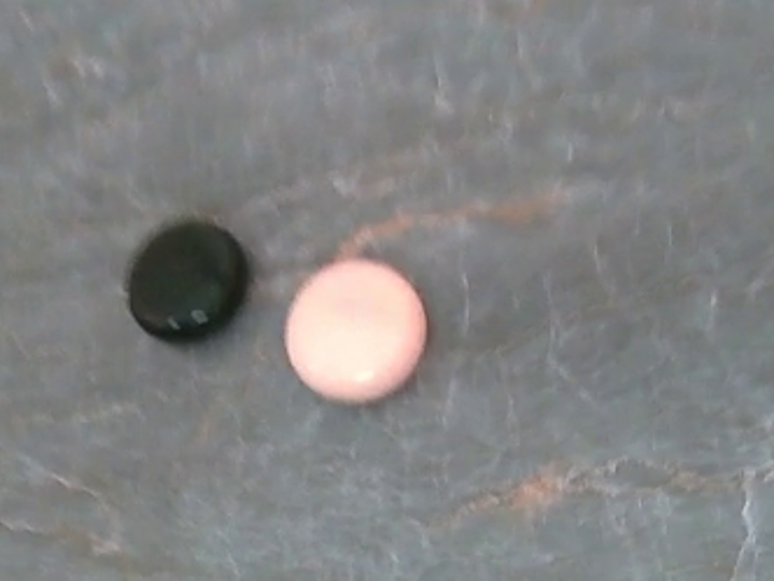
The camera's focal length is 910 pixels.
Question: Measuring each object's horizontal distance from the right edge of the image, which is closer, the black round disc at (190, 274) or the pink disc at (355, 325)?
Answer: The pink disc

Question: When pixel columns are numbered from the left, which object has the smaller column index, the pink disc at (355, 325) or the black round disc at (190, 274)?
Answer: The black round disc

